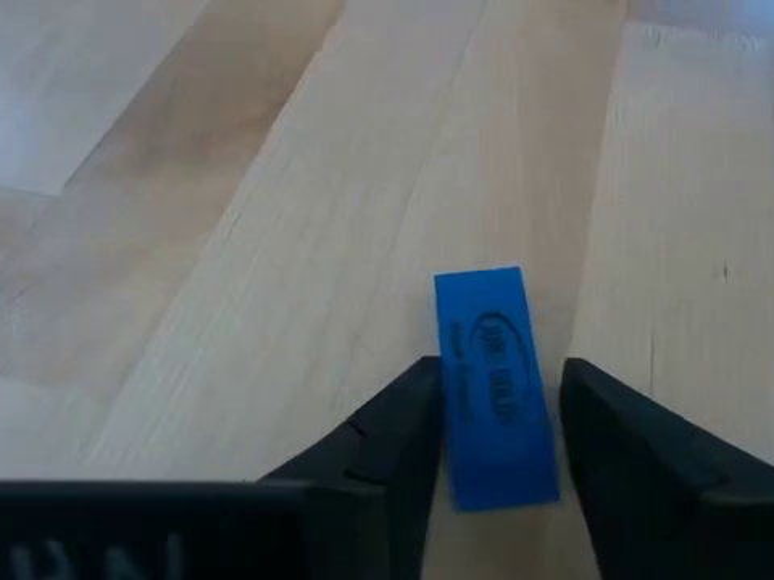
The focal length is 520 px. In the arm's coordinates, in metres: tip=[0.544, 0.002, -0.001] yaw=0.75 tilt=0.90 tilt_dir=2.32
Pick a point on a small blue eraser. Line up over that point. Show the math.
Small blue eraser: pixel (503, 474)
Going straight down, the gripper lands at: (504, 385)
Offset right in the image ≈ -0.001 m
Offset up in the image ≈ -0.018 m
Image right, in the arm's axes = (cos(yaw), sin(yaw)) = (cos(0.75), sin(0.75)) = (0.732, 0.682)
Image up, in the arm's axes = (-sin(yaw), cos(yaw)) = (-0.682, 0.732)
Move = offset right * image right + offset up * image up = -0.001 * (0.732, 0.682) + (-0.018) * (-0.682, 0.732) = (0.012, -0.014) m
Target = tip + move = (0.544, 0.002) + (0.012, -0.014) = (0.556, -0.012) m
Distance to move = sqrt(0.012^2 + (-0.014)^2) = 0.018 m
Lined up already (within 0.02 m)? 0.018 < 0.02, so yes
